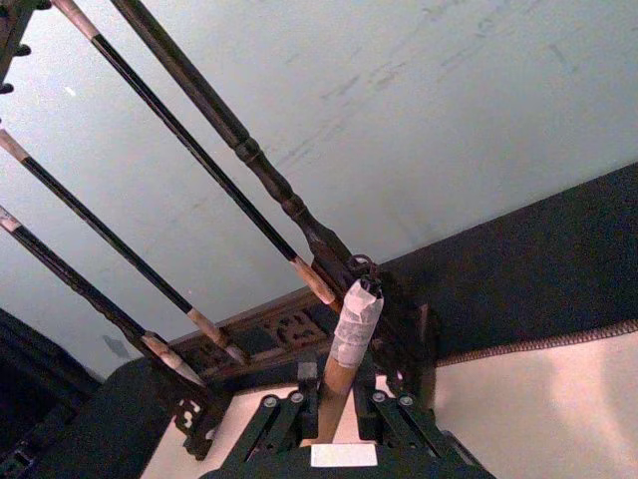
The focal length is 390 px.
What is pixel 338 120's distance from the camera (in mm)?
364

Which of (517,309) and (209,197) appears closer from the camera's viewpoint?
(517,309)

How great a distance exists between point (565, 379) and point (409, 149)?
0.732 ft

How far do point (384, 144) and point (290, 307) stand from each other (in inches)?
7.12

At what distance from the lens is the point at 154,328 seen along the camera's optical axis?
2.370 feet

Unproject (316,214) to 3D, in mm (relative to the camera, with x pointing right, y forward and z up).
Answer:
(0, 440, 29)

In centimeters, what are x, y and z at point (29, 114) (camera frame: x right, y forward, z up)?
(-34.9, 47.3, 15.3)

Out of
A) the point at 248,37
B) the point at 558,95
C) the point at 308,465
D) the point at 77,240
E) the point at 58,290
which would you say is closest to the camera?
the point at 308,465

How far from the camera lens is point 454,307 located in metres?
0.320

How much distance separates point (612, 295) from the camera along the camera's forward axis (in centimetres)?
23.8

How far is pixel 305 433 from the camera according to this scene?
5.35 inches

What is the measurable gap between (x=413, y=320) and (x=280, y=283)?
0.895 ft

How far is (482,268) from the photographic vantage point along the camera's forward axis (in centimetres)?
33.0

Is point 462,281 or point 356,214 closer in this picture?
point 462,281

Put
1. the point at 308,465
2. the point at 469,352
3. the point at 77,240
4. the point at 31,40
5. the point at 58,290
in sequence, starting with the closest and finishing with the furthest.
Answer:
the point at 308,465 → the point at 469,352 → the point at 31,40 → the point at 77,240 → the point at 58,290

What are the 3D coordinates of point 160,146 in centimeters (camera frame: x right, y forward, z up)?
(-17.7, 44.5, 10.7)

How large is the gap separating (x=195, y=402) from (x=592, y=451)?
1.135 ft

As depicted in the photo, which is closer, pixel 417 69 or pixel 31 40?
pixel 417 69

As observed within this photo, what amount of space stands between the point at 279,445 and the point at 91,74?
1.448 ft

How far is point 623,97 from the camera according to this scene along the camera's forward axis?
0.940ft

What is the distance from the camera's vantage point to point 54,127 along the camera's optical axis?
0.474 meters

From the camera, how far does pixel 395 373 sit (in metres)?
0.246

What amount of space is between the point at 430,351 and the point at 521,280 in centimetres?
8.8
